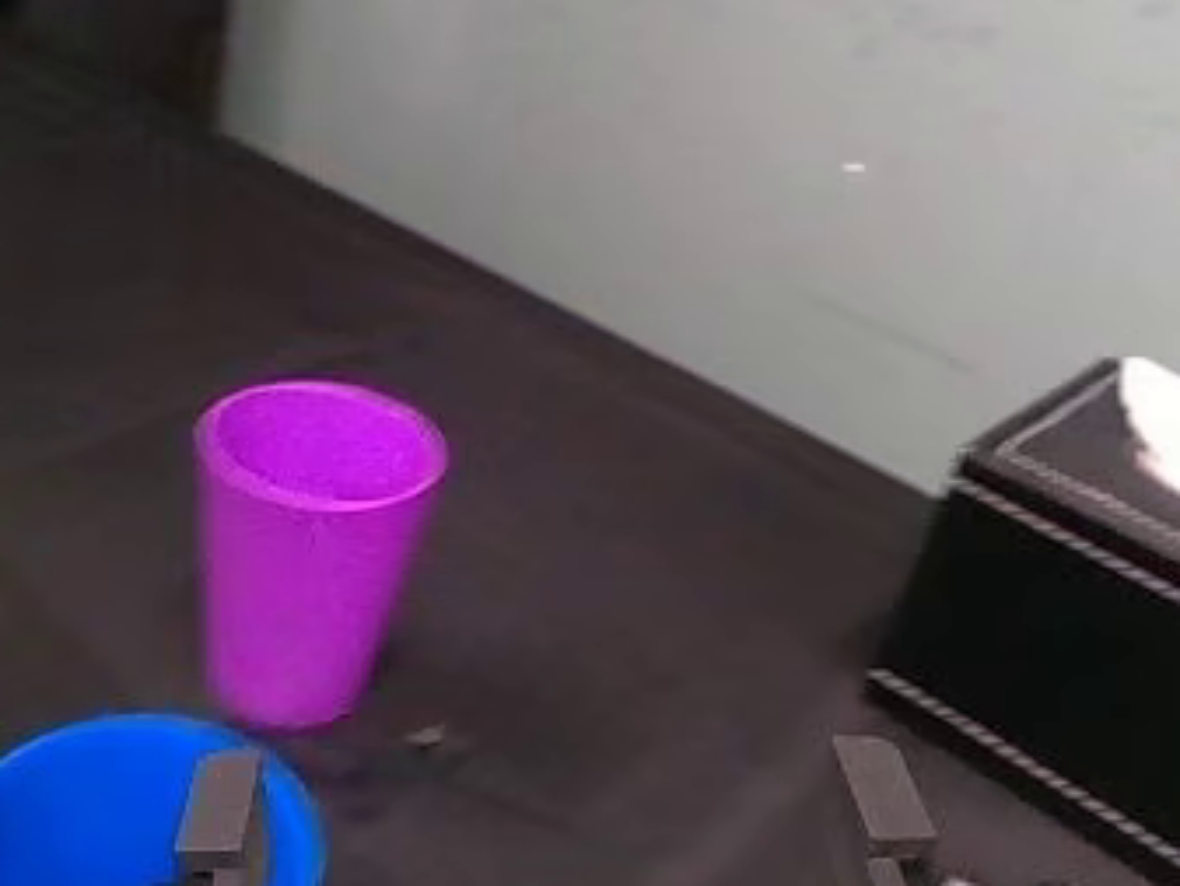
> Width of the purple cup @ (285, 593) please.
5.5 cm
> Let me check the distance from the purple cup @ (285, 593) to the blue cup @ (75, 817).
9.5 cm
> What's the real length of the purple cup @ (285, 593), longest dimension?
9.5 cm
